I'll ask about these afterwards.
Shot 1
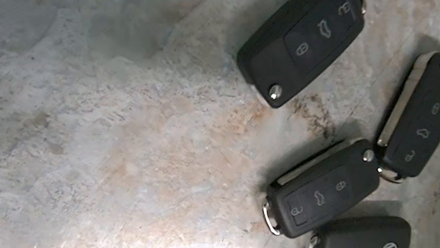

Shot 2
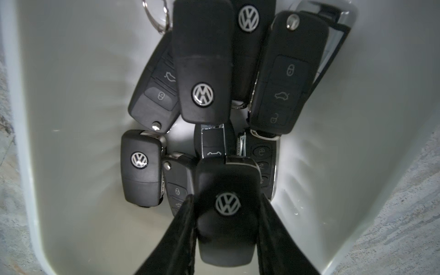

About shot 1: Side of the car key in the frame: right.
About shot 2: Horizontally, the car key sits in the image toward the left.
